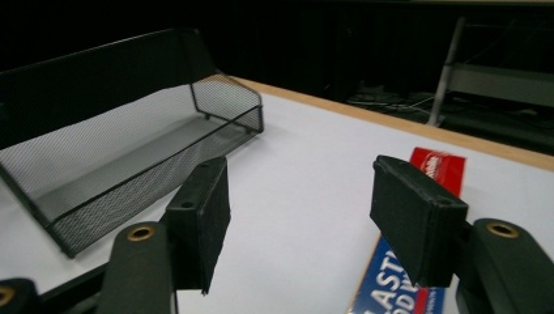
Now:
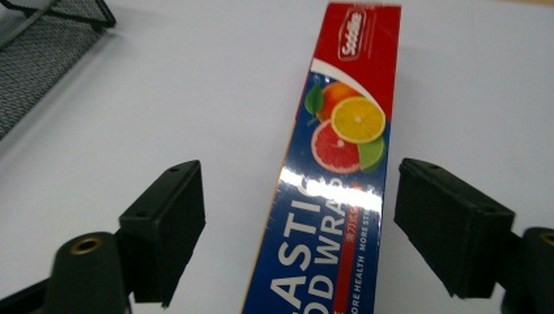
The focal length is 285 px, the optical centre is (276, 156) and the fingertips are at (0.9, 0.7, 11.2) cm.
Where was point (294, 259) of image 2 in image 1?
[387, 283]
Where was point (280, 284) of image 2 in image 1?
[378, 293]
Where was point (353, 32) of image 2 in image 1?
[432, 166]
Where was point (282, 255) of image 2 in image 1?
[380, 279]
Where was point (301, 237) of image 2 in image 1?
[392, 271]
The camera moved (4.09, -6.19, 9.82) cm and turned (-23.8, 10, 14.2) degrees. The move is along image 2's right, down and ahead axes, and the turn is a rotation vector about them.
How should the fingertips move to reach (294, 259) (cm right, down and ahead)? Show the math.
Same point in image 1: (387, 283)
Lens distortion: small
Corrected for the turn = (387, 283) rotated by (23.8, -10, -14.2) degrees = (338, 134)
Shift in y = 134 - 259 = -125 px
Pixels from centre = 134 - 156 = -22 px
Depth = (focal length · move down - pixels from centre · move ahead) / shift = (285 · (-6.19) - (-22) · 9.82) / (-125) = (-1764.15 - (-216.04)) / (-125) = -1548.11 / (-125) = 12.4 cm
Right of the camera = (x - centre x) · depth / focal length = (294 - 276) · 12.4 / 285 = 0.8 cm
Down from the camera = (y - centre y) · depth / focal length = (259 - 156) · 12.4 / 285 = 4.5 cm
Offset = (right, down, depth) - fingertips = (0.8, 4.5, 12.4) - (0.9, 0.7, 11.2) = (-0.1, 3.8, 1.2) cm
Would closing now pinch that exact spot? no
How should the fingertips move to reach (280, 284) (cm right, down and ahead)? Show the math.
Same point in image 1: (378, 293)
Lens distortion: small
Corrected for the turn = (378, 293) rotated by (23.8, -10, -14.2) degrees = (331, 144)
Shift in y = 144 - 284 = -140 px
Pixels from centre = 144 - 156 = -12 px
Depth = (focal length · move down - pixels from centre · move ahead) / shift = (285 · (-6.19) - (-12) · 9.82) / (-140) = (-1764.15 - (-117.84)) / (-140) = -1646.31 / (-140) = 11.8 cm
Right of the camera = (x - centre x) · depth / focal length = (280 - 276) · 11.8 / 285 = 0.2 cm
Down from the camera = (y - centre y) · depth / focal length = (284 - 156) · 11.8 / 285 = 5.3 cm
Offset = (right, down, depth) - fingertips = (0.2, 5.3, 11.8) - (0.9, 0.7, 11.2) = (-0.7, 4.6, 0.6) cm
Would closing now pinch that exact spot? no
